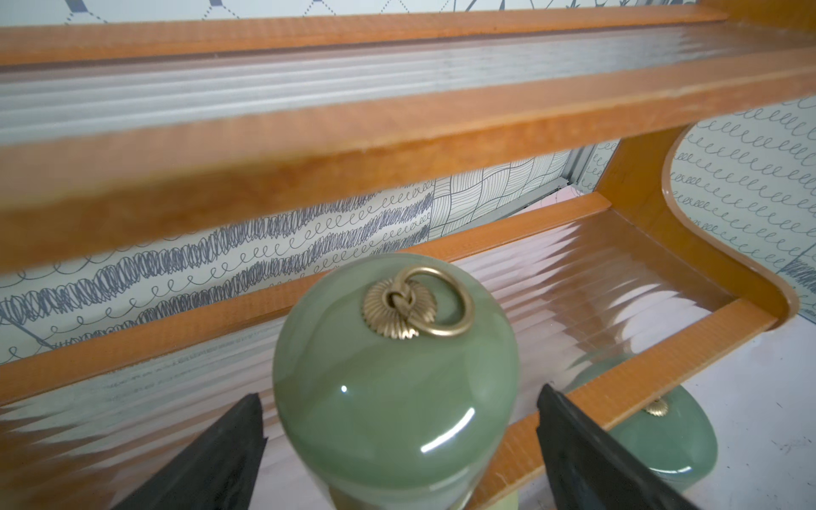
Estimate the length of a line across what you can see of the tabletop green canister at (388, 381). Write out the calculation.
True size: about 6.9 cm
Endpoints: (273, 381), (517, 381)
Size in the image = 517 - 273 = 244 px
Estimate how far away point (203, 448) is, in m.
0.07
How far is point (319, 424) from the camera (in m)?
0.07
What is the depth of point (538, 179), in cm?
57.8
